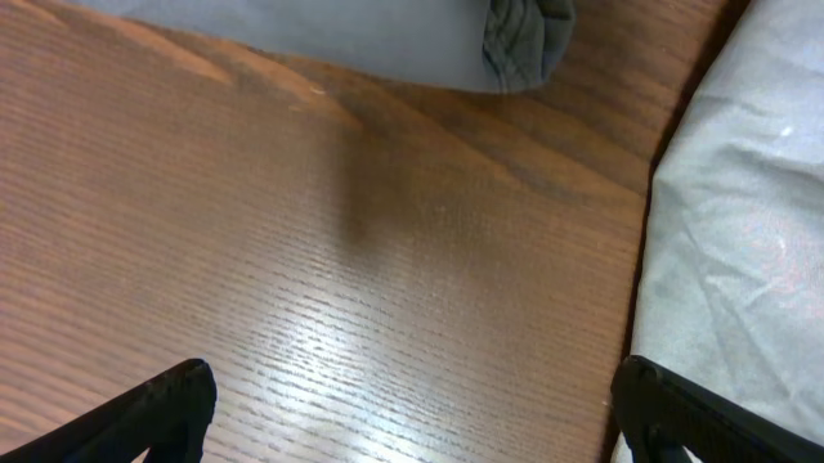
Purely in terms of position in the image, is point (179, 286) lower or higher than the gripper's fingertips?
Higher.
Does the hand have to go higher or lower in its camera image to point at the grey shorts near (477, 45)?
Up.
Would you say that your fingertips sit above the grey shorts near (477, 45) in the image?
No.
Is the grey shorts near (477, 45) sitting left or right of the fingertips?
Right.
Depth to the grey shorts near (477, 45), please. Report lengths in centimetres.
About 14.1cm.
